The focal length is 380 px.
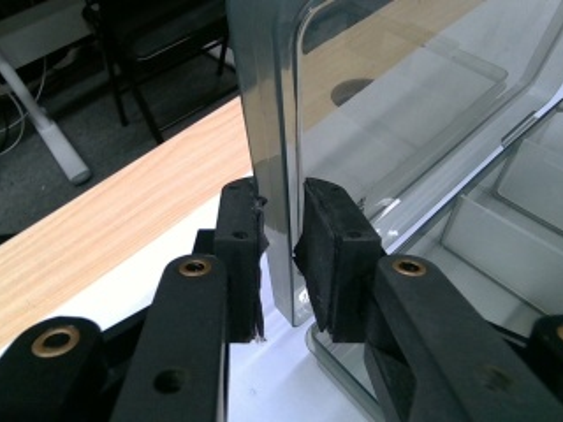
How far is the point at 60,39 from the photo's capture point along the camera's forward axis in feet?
4.252

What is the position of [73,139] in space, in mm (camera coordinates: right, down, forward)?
(-788, -269, 1387)

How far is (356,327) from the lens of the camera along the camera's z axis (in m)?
0.088

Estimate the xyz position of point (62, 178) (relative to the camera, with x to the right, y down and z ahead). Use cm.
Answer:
(-76.0, -11.3, 127.2)

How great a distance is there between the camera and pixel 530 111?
0.727ft

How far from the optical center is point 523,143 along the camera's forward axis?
19.8 cm

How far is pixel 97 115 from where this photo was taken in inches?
57.92

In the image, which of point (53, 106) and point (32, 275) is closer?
point (32, 275)

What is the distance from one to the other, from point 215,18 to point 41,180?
84.0cm

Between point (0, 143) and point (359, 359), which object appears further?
point (0, 143)

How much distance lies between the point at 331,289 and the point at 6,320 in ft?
0.813

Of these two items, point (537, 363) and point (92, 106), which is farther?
point (92, 106)

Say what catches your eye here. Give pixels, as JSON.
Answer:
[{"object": "lid", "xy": [410, 87]}]

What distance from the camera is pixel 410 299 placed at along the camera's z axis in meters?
0.068

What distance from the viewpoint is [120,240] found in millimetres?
268

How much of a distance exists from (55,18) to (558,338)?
1582 mm

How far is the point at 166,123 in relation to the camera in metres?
1.419

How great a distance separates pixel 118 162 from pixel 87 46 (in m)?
0.843
